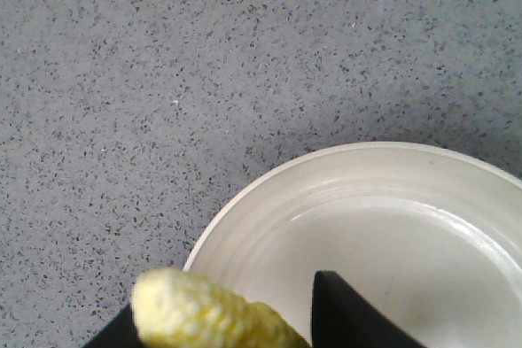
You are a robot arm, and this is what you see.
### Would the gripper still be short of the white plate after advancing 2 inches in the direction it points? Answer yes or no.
yes

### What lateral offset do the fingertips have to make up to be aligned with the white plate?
3.5 inches right

